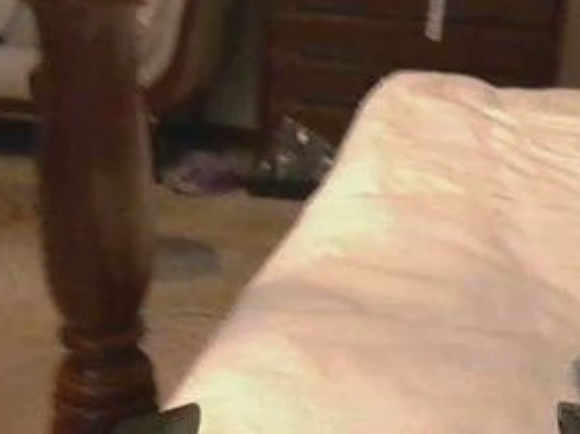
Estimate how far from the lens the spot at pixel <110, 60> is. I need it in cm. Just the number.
66.1
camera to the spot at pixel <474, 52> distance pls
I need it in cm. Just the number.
308.5
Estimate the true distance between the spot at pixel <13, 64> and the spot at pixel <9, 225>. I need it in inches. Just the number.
33.7
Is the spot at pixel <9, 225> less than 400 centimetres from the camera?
yes
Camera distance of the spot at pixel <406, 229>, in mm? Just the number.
733
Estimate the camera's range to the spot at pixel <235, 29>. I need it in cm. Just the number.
358.0
